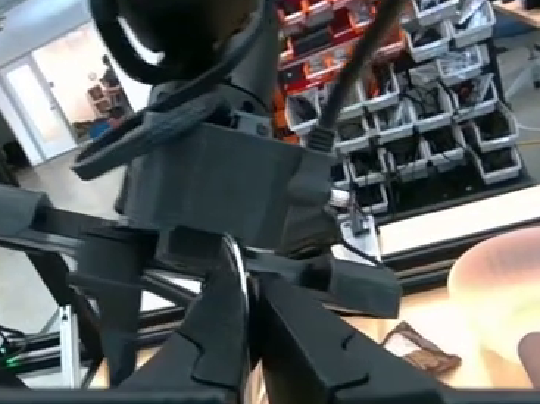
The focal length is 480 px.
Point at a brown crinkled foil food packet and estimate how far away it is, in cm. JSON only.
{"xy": [406, 344], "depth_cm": 51.4}
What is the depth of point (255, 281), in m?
0.100
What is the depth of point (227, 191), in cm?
13.8
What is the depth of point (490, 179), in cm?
203.5
